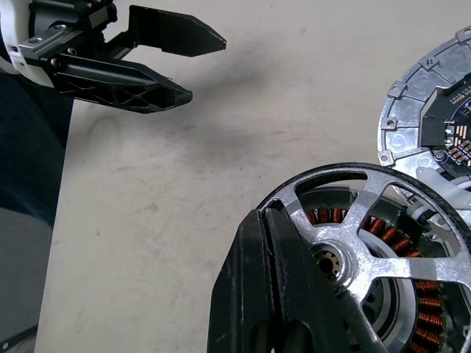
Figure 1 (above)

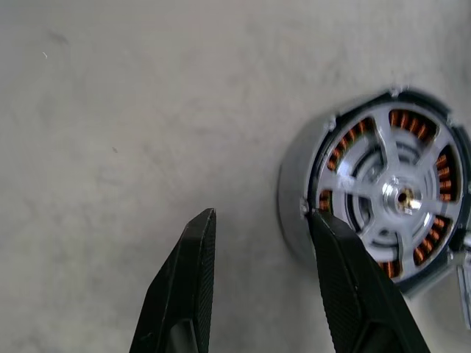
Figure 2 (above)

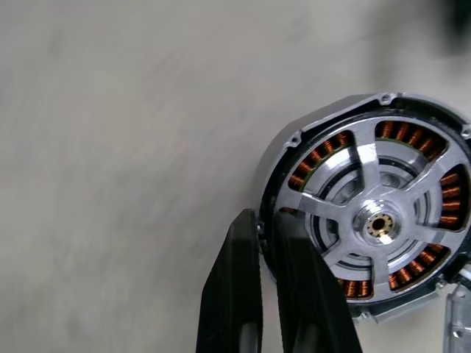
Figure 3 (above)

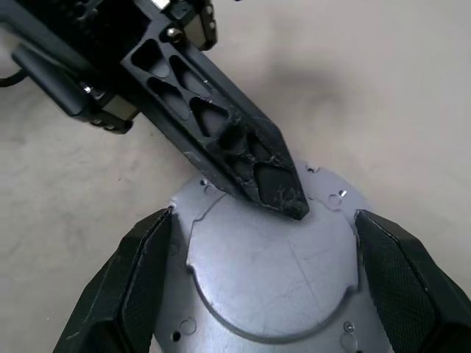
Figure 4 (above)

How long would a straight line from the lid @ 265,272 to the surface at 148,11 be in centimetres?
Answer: 8.7 cm
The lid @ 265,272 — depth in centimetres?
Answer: 9.0 cm
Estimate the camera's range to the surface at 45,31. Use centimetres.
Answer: 7.3 cm
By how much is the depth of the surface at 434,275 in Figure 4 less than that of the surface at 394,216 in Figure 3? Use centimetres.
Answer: 2.6 cm
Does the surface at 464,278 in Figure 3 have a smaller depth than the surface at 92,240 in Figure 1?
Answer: yes
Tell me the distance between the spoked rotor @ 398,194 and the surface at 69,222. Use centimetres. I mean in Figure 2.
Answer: 12.1 cm
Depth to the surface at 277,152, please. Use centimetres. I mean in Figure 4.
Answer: 9.4 cm
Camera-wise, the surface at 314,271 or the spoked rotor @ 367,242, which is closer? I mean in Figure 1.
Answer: the surface at 314,271
